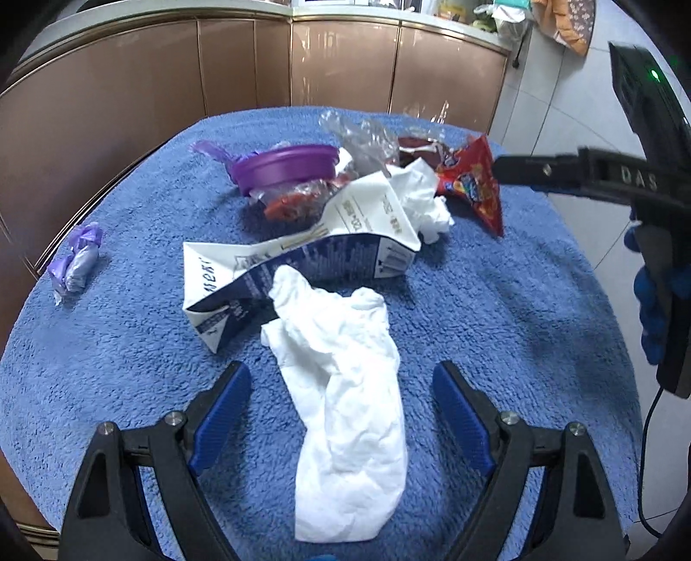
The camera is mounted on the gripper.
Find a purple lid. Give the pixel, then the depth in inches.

285,166, 5.6 inches

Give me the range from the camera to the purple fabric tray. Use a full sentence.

I don't see any purple fabric tray in this image.

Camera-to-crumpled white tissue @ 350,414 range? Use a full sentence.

Looking through the camera, the crumpled white tissue @ 350,414 is about 3.5 inches away.

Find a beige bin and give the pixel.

I don't see any beige bin in this image.

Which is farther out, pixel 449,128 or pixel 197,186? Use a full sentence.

Between pixel 449,128 and pixel 197,186, the object deeper in the scene is pixel 449,128.

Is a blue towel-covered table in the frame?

yes

